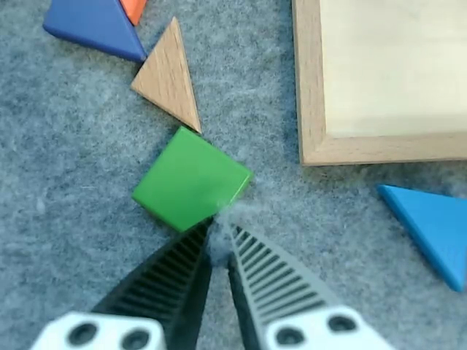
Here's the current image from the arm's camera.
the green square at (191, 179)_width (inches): 1.3
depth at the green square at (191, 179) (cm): 12.9
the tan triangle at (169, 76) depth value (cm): 13.4
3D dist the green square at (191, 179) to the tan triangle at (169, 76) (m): 0.043
